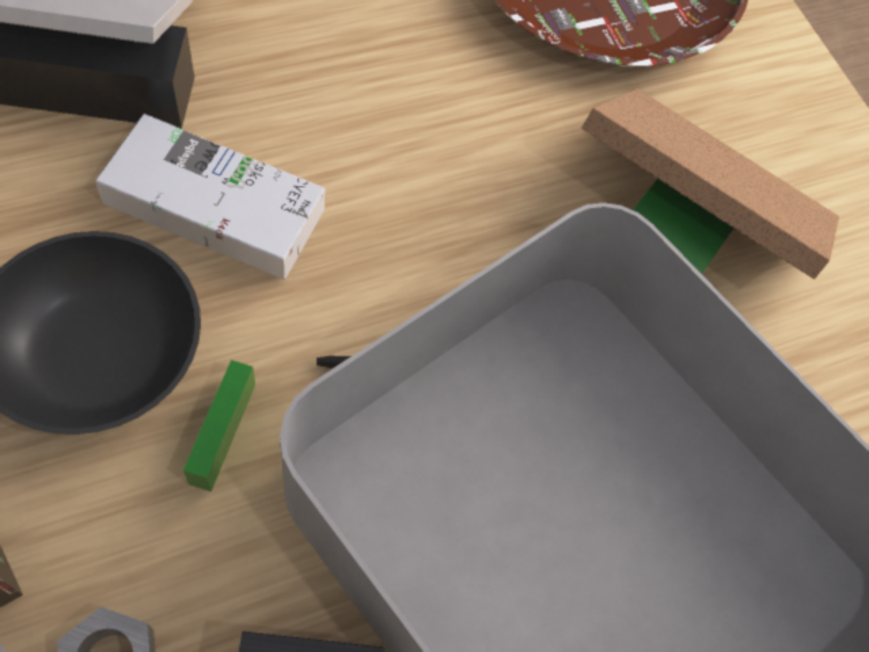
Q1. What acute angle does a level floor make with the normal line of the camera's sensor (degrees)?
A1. About 63 deg.

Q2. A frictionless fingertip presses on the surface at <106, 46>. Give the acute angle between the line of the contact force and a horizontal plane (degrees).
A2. About 90 deg.

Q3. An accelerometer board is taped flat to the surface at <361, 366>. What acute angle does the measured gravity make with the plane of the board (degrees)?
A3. About 0 deg.

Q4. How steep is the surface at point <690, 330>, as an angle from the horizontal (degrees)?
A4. About 90 deg.

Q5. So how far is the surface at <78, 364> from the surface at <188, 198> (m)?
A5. About 0.107 m.

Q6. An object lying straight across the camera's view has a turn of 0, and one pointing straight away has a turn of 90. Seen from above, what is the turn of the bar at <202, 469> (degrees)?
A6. About 74 deg.

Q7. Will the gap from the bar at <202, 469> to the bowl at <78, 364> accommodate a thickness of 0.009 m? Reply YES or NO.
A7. YES.

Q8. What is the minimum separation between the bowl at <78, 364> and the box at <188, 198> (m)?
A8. About 0.027 m.

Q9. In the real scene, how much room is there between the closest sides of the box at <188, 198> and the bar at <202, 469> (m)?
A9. About 0.064 m.

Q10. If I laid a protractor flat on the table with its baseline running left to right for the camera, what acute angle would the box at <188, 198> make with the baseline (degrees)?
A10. About 22 deg.

